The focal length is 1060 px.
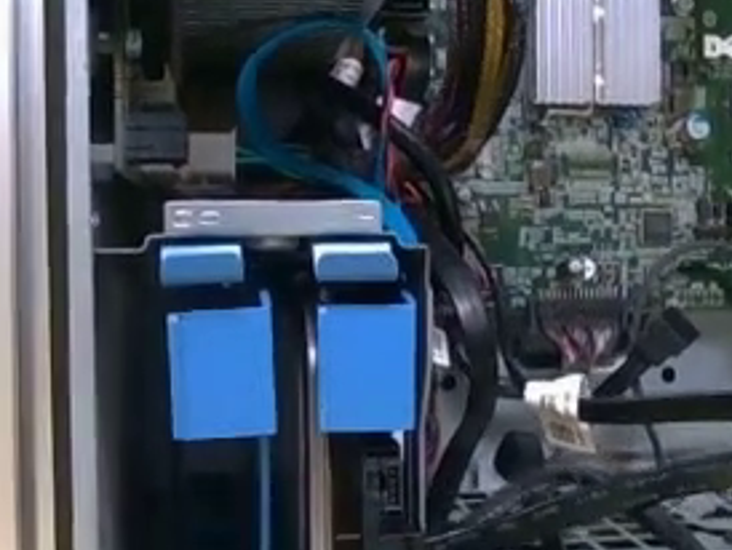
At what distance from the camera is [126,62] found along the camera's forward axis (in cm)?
22.6

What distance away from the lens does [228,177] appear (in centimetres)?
26.9

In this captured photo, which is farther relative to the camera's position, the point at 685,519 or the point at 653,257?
the point at 653,257

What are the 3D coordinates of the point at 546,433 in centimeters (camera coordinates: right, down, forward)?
(5.9, 5.2, 34.4)

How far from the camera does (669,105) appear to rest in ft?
1.195

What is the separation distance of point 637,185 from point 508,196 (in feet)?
0.150

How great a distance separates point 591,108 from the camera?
358 mm

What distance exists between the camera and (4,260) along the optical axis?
35.6 centimetres

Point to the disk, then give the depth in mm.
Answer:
(225, 375), 212 mm

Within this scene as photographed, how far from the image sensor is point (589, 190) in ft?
1.186

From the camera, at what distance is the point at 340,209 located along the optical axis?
0.214 m

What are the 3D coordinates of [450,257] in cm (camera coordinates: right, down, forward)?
(2.1, -0.4, 26.1)

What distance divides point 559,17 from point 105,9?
0.584 ft

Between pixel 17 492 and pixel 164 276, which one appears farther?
pixel 17 492

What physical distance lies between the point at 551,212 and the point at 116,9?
7.16 inches

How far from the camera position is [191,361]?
211 mm

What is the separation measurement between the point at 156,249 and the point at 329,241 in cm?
3.5

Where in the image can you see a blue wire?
[255,126]

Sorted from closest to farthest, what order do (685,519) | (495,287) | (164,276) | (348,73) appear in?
(164,276)
(348,73)
(685,519)
(495,287)
